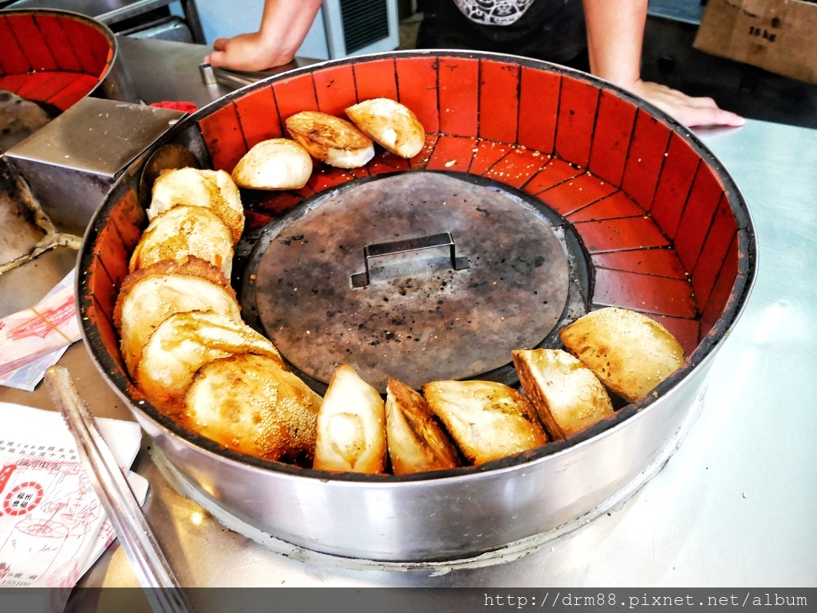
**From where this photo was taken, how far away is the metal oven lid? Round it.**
33 inches

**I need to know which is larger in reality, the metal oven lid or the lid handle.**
the metal oven lid

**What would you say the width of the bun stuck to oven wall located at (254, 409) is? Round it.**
4 inches

